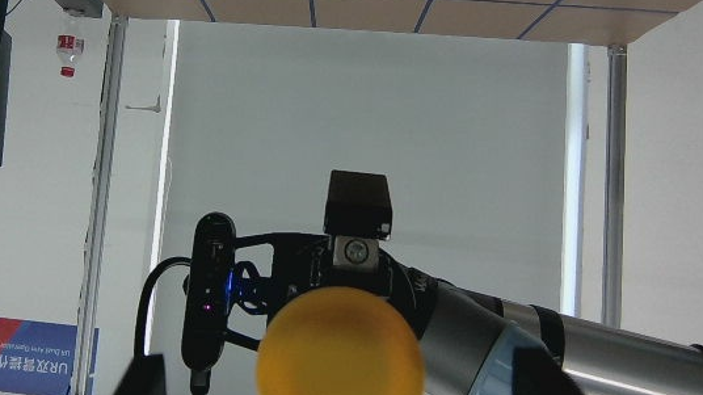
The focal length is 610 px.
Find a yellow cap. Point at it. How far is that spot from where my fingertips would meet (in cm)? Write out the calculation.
Where the fingertips would meet: pixel (336, 369), depth ≈ 16.0 cm
Yellow cap: pixel (339, 362), depth ≈ 23.2 cm
Ahead = object depth - fingertip depth = 23.2 - 16.0 = 7.2 cm
Right of the fingertips ≈ 0.6 cm
Down from the fingertips ≈ 2.4 cm
Total distance = √(ahead² + right² + down²) = √(7.2² + 0.6² + 2.4²) = 7.6 cm
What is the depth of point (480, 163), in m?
2.42
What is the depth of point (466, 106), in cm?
244.0
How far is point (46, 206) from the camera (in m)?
2.64
